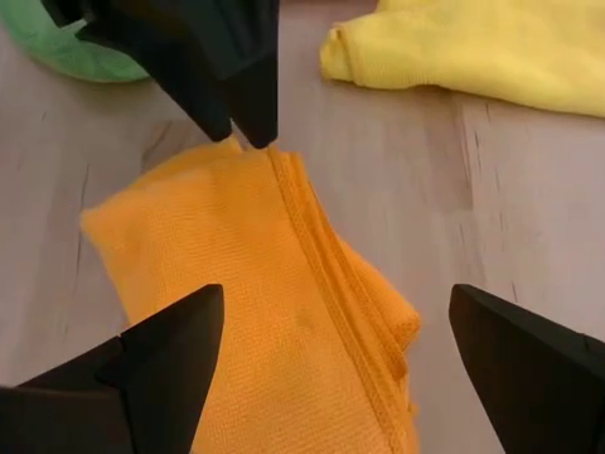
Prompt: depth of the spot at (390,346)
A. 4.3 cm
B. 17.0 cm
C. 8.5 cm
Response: B

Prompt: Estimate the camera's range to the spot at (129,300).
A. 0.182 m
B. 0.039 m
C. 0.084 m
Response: A

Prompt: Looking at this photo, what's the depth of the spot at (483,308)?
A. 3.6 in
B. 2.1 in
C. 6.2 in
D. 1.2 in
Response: A

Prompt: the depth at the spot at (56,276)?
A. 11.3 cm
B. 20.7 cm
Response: B

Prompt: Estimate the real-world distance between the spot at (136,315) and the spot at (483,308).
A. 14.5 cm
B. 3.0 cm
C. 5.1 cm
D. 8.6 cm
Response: A

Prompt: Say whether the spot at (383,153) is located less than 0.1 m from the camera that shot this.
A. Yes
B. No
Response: B

